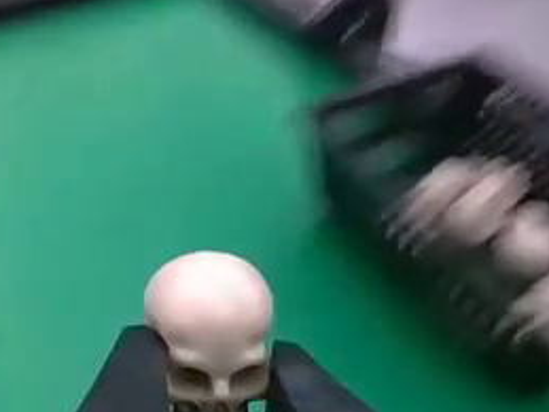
(1) What depth would a depth sensor at the camera report for the point at column 420, row 35?
Solution: roughly 234.1 cm
(2) From the point at column 520, row 181, how far is the point at column 64, row 194?
Solution: roughly 22.0 cm
(3) Quick one: depth of the point at column 520, row 181?
Solution: roughly 35.0 cm
(4) Could you estimate how far the point at column 37, row 268 is from the camera?
Solution: roughly 29.6 cm
(5) distance camera the point at column 64, row 194
Solution: roughly 33.7 cm
